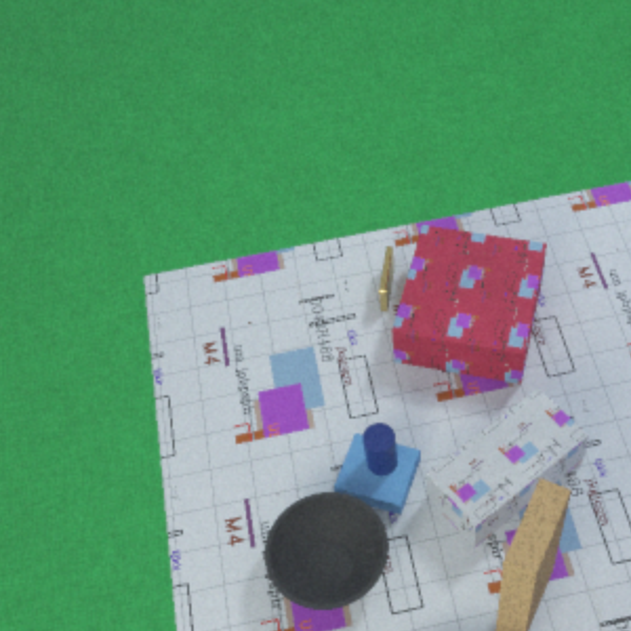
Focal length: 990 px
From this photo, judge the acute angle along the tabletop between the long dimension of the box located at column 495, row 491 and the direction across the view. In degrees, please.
~36°
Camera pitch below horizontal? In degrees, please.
~54°
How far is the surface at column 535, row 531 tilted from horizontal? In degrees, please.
~0°
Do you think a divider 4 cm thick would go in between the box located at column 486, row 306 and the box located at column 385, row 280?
No
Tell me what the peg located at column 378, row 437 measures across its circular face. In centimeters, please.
~3 cm
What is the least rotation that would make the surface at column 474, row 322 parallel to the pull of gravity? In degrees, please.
~90°
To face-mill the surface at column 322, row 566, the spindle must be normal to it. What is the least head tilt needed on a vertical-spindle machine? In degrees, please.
~0°
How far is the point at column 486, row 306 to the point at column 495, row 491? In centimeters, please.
~19 cm
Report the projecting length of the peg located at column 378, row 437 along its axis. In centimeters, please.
~5 cm
